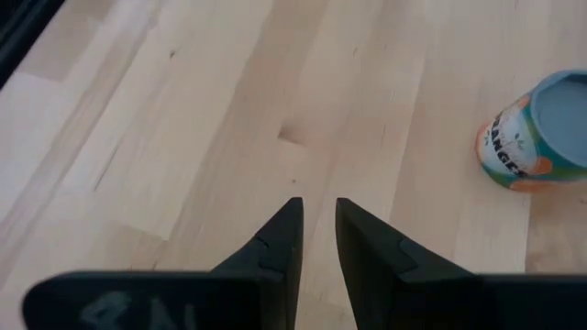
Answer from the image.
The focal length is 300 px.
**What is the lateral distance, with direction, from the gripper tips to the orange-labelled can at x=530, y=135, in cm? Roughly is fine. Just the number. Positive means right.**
13

